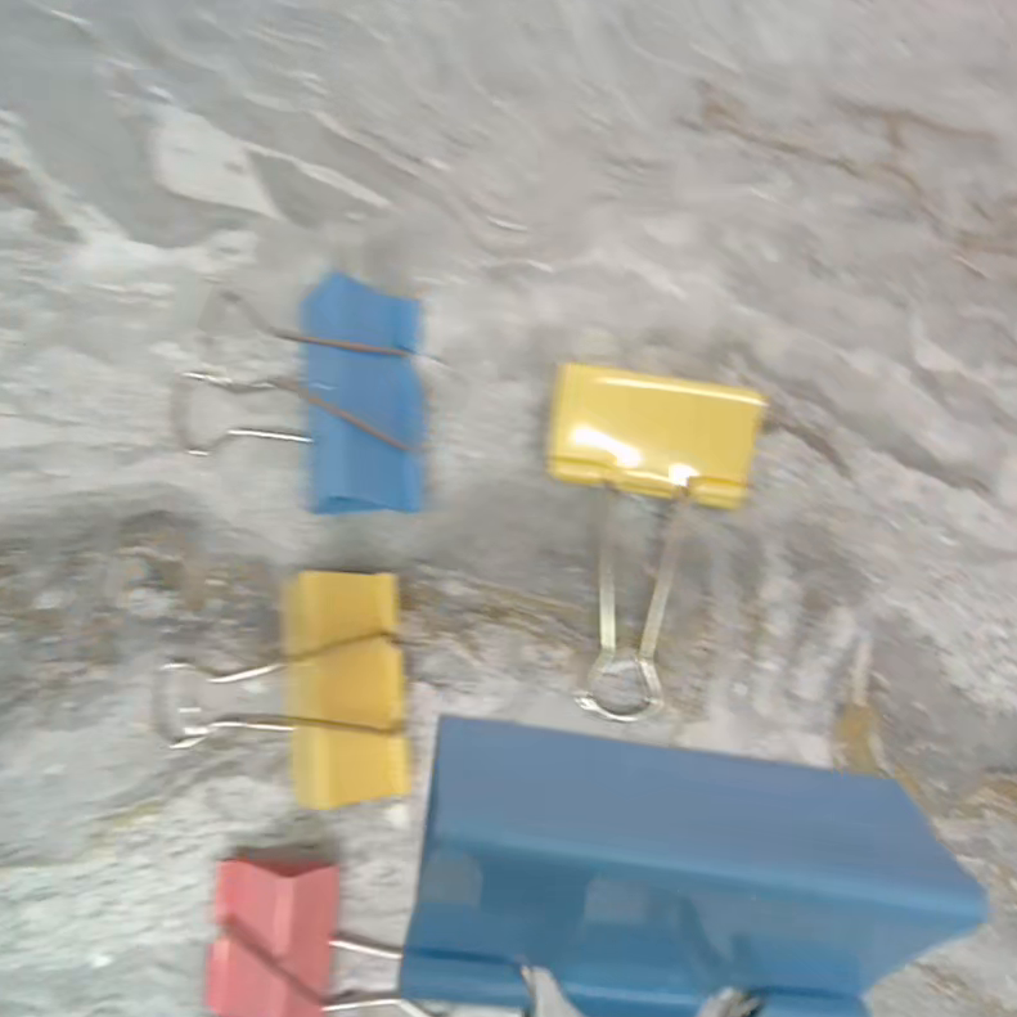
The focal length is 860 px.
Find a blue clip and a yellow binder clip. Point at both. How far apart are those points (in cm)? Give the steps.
Blue clip: pixel (359, 337), depth ≈ 20.9 cm
Yellow binder clip: pixel (342, 664), depth ≈ 20.2 cm
Difference in the image plane ≈ 7.3 cm
Depth difference = 20.9 − 20.2 = 0.7 cm
Distance = √(difference in the image plane² + depth difference²) = √(7.3² + 0.7²) = 7.3 cm
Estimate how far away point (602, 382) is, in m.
0.210
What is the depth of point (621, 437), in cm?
21.4
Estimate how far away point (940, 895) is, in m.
0.081
